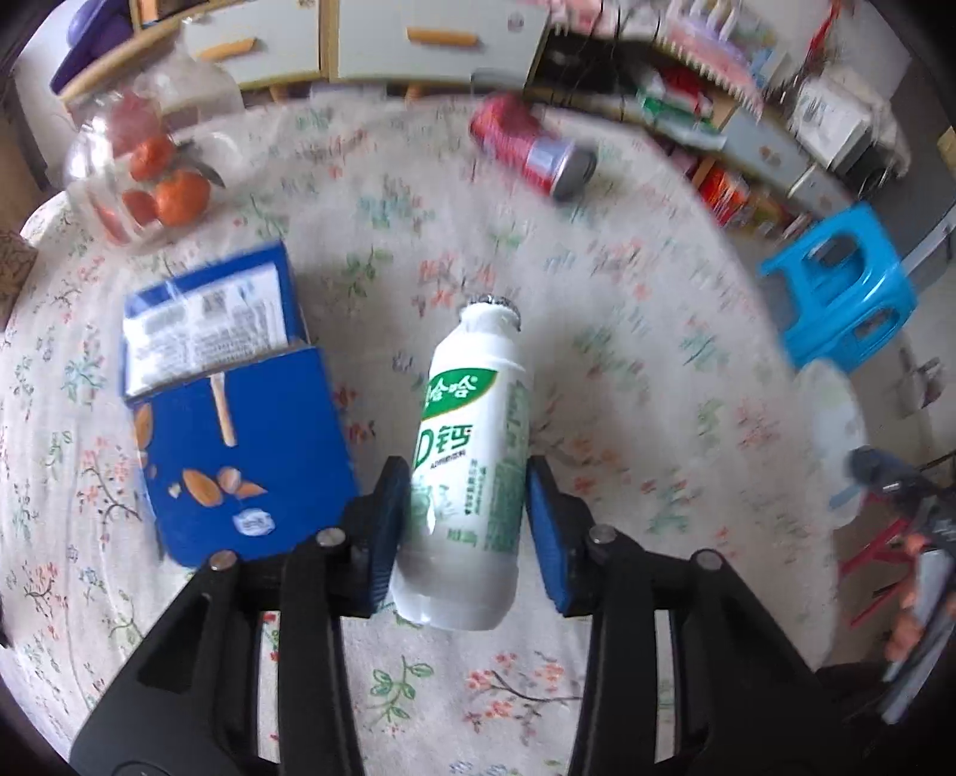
Across, is the white bottle @ x=456, y=569 bigger than 0.07 metres? Reply YES or NO.
NO
Compare the depth of the red can @ x=559, y=165 and the white bottle @ x=456, y=569. Which is farther?
the red can
